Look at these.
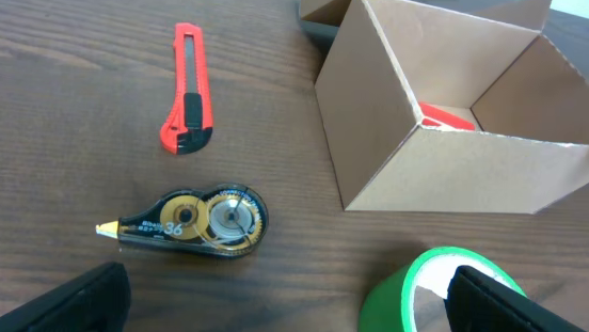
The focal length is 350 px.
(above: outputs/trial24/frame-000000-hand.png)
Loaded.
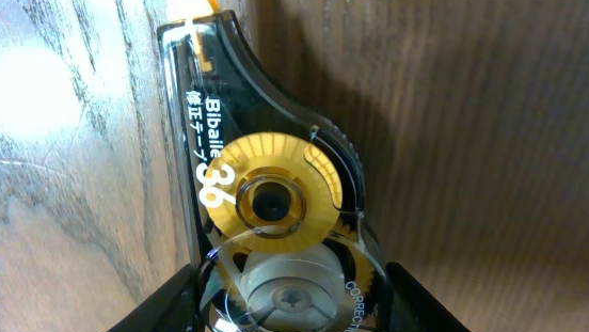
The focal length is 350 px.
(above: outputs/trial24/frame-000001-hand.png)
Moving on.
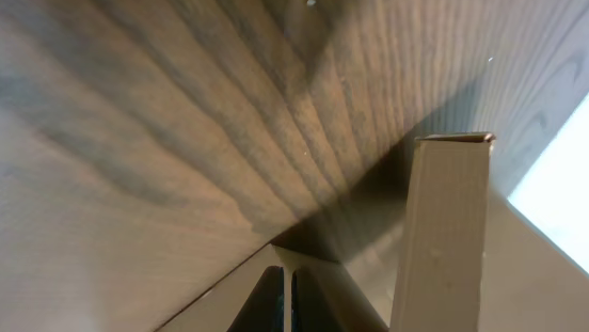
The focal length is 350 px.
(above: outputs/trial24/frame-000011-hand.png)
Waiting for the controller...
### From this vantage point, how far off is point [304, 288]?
7.8 centimetres

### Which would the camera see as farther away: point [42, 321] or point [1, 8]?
point [42, 321]

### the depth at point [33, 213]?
9.8 centimetres

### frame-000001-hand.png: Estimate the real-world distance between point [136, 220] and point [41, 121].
3.8 centimetres

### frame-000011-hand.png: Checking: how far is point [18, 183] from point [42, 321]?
7.9 centimetres

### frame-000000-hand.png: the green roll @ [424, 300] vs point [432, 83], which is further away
point [432, 83]

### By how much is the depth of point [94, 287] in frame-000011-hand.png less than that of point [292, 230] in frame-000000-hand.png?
12.0 centimetres

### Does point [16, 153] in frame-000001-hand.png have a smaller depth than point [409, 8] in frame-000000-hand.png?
yes

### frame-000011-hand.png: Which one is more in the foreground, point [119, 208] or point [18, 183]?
point [18, 183]

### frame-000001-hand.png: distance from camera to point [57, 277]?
12.0 centimetres

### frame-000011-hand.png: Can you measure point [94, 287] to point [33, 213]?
5.7 centimetres

